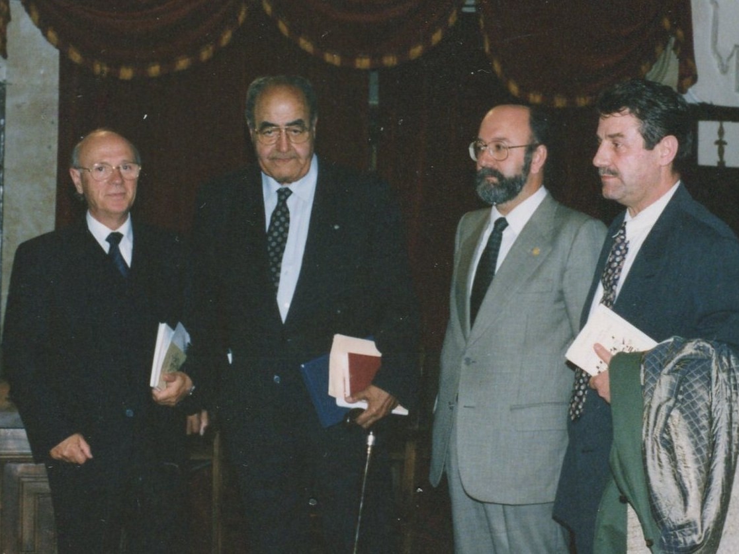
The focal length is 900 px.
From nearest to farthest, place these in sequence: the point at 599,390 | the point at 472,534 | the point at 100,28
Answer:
the point at 599,390, the point at 472,534, the point at 100,28

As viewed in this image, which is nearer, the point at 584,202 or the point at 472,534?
the point at 472,534

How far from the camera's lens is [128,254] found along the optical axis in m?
2.81

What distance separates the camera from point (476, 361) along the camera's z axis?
8.53ft

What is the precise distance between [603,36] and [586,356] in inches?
124

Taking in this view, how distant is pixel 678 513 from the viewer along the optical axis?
1867 millimetres

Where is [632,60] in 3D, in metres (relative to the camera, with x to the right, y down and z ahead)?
(1.42, -1.17, 4.83)

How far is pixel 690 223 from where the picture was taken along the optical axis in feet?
7.00

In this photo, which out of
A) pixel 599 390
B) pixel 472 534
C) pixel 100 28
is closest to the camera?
pixel 599 390

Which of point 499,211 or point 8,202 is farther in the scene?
point 8,202

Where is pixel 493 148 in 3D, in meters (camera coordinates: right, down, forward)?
(0.37, -0.39, 2.71)

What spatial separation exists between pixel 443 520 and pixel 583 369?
2.82 metres

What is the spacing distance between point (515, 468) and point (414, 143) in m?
2.91

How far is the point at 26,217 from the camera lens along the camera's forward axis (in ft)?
16.0

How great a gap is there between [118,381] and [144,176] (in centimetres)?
241

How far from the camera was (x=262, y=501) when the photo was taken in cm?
265

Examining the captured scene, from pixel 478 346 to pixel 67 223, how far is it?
117 inches

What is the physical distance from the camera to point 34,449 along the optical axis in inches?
107

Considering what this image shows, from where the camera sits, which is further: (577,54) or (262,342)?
(577,54)

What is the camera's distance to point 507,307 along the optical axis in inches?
101

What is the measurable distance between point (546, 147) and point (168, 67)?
2.56 metres

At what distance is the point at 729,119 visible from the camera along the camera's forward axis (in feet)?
17.3

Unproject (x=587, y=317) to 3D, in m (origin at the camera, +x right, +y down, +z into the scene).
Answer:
(0.59, 0.11, 2.42)
